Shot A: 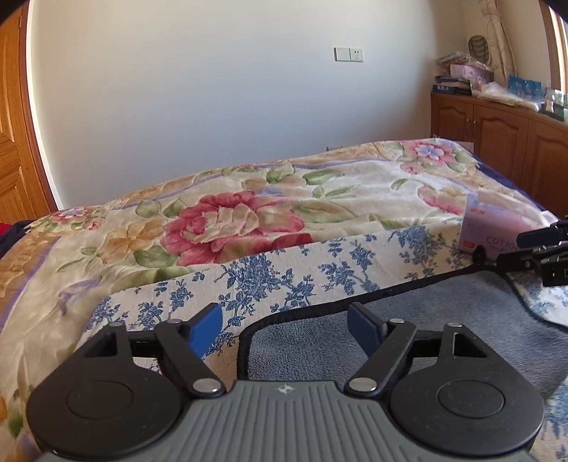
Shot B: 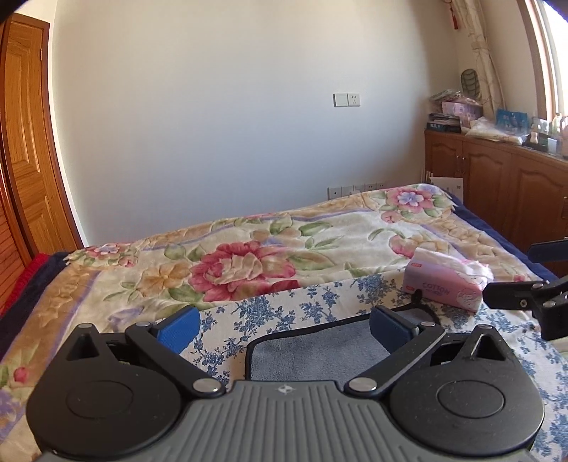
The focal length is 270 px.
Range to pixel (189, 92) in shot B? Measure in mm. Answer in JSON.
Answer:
{"answer_mm": 1277}
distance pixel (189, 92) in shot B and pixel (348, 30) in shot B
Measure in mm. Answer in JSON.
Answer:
{"answer_mm": 1070}
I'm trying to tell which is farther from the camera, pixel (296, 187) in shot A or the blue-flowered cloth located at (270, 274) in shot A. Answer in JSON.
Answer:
{"answer": "pixel (296, 187) in shot A"}
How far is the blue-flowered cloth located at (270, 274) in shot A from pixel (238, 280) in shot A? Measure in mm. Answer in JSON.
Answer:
{"answer_mm": 38}
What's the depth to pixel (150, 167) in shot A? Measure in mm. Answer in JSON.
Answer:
{"answer_mm": 1317}
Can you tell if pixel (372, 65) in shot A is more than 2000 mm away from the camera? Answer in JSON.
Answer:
{"answer": false}
